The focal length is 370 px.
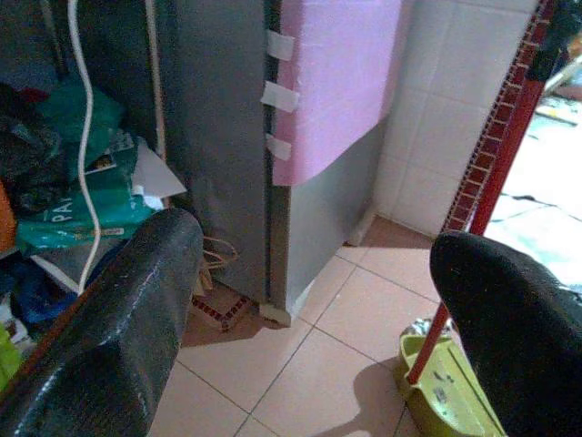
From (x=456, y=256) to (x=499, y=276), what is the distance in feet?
0.052

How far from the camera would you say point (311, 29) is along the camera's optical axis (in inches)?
22.05

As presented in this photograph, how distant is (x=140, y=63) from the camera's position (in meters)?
0.716

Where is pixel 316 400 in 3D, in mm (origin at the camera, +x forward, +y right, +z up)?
(842, 61, -419)

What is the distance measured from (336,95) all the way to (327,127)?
61 millimetres

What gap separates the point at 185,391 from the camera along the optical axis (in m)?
0.836

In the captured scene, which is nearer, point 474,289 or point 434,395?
point 474,289

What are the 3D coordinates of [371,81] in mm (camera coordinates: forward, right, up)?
(844, 186, 312)

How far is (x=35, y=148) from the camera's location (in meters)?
0.524

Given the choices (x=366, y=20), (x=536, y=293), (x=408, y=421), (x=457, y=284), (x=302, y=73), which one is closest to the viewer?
(x=536, y=293)

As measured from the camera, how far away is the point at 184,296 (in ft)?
0.275

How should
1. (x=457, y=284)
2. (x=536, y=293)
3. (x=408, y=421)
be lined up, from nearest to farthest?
1. (x=536, y=293)
2. (x=457, y=284)
3. (x=408, y=421)

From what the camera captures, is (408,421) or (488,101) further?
(488,101)

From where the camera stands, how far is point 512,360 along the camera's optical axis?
6.8cm

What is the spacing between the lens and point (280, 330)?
0.966 meters

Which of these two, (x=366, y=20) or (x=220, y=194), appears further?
(x=220, y=194)

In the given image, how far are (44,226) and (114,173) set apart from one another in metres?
0.160

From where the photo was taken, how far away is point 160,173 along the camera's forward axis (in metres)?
0.710

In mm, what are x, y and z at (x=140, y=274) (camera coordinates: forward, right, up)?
(67, -27, -10)

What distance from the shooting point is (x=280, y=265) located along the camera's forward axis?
0.841m

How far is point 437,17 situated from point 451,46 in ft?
0.283

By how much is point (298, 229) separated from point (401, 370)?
42.1 cm
